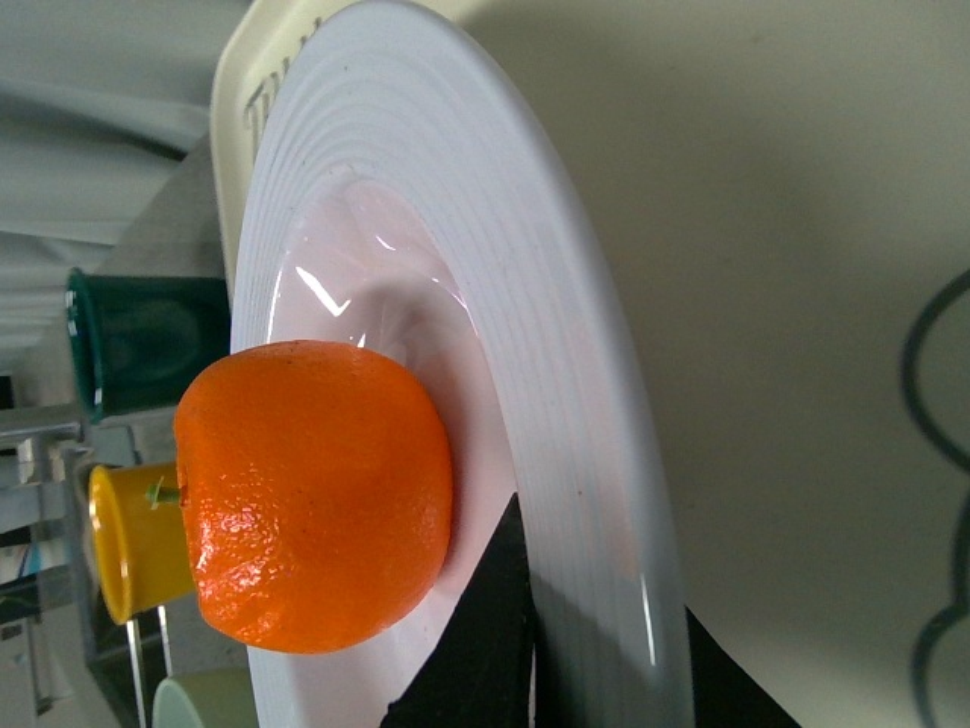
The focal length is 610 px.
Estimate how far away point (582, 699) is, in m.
0.065
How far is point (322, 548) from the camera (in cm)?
12.2
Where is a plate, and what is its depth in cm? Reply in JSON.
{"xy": [500, 304], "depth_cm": 7.6}
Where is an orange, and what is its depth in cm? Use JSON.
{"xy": [309, 493], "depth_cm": 12.1}
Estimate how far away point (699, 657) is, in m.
0.065
